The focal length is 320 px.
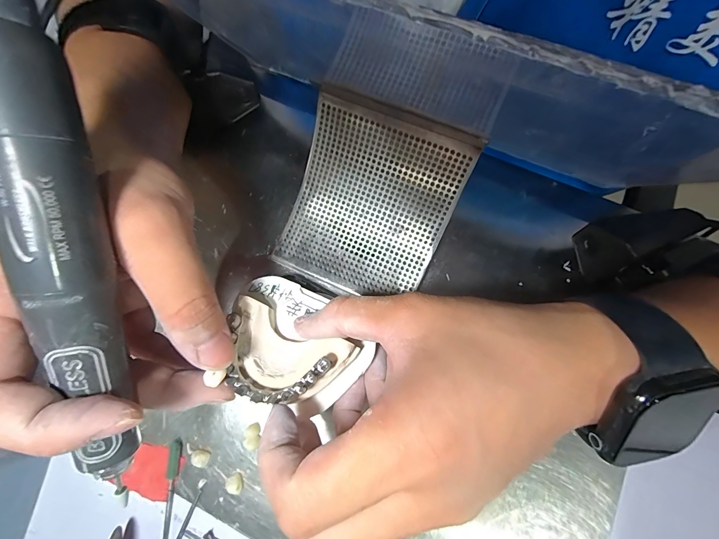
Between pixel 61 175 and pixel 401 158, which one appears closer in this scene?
pixel 61 175

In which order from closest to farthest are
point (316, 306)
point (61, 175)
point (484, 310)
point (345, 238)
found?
point (61, 175)
point (484, 310)
point (316, 306)
point (345, 238)

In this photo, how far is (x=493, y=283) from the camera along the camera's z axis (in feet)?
0.717

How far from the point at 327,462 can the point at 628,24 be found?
219 mm

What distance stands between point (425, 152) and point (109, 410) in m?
0.184

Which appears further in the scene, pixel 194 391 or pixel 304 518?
pixel 194 391

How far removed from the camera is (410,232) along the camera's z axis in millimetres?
206

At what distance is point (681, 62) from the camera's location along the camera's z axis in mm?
146

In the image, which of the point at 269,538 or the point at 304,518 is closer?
the point at 304,518

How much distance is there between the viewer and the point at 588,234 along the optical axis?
186mm

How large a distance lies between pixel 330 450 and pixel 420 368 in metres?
0.041

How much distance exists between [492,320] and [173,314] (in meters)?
0.123

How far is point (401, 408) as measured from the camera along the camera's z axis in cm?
10.6

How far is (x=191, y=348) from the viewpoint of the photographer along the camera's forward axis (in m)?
0.129

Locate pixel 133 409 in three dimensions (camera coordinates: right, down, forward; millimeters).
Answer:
(-75, 47, 107)

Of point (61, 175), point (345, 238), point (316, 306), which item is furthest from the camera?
point (345, 238)

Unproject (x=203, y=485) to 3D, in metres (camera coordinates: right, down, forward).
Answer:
(-0.092, 0.127, 0.189)

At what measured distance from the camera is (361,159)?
0.200 metres

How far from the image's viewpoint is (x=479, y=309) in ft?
0.430

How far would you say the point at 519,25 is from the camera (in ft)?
0.532

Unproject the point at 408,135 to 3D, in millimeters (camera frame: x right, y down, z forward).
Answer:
(28, -77, 184)

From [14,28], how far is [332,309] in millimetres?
133

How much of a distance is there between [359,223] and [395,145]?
5.3 cm
